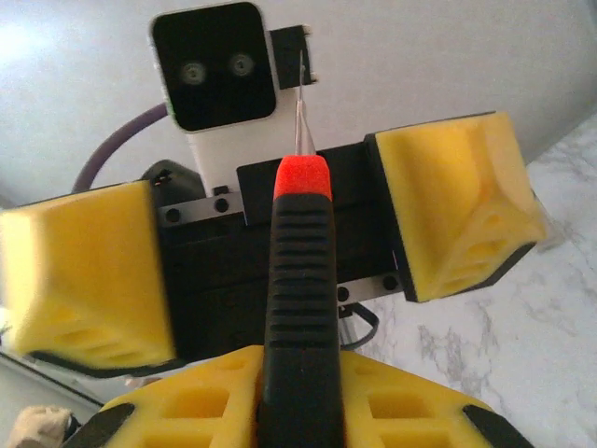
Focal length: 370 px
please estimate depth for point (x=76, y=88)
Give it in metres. 0.592 m.
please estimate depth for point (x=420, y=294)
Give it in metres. 0.120 m.
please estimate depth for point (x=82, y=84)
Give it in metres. 0.591 m.
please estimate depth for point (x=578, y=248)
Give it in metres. 0.498 m.
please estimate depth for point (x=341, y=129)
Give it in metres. 0.675 m.
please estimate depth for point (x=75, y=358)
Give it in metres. 0.094 m.
